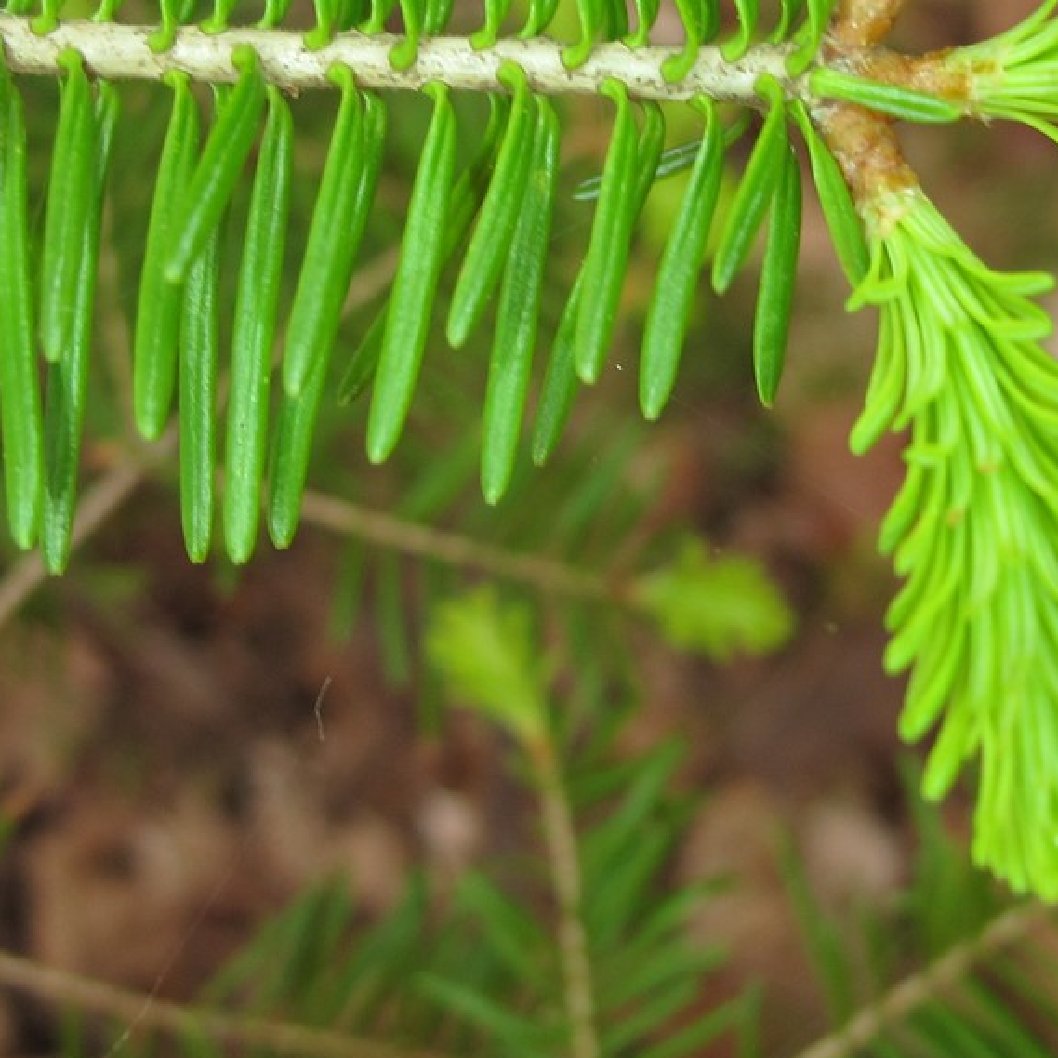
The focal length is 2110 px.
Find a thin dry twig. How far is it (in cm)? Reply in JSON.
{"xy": [456, 549], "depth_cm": 21.7}
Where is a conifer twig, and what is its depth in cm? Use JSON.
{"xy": [571, 952], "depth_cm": 20.7}
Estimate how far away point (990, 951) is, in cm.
20.9
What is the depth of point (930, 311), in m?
0.132
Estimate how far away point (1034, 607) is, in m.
0.131
